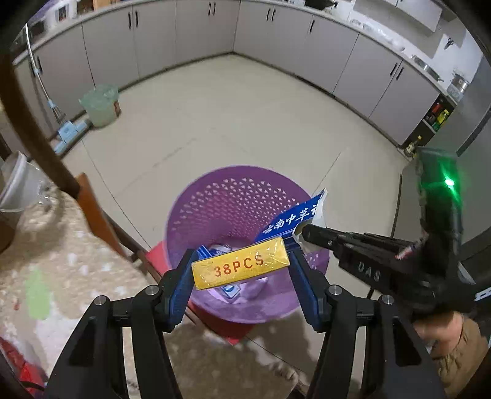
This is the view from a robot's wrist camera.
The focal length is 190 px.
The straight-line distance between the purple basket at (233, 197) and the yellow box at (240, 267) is 235 millimeters.
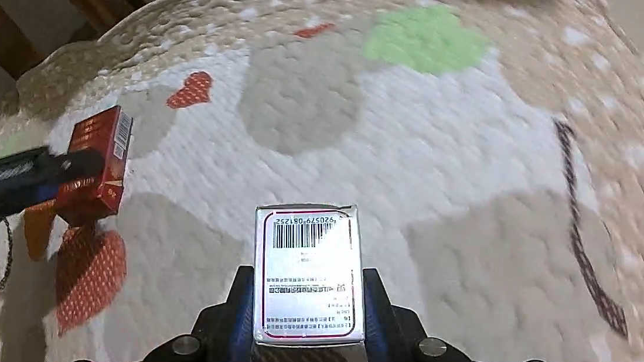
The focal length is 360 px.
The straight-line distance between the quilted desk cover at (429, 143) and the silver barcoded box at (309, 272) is 118 millimeters.
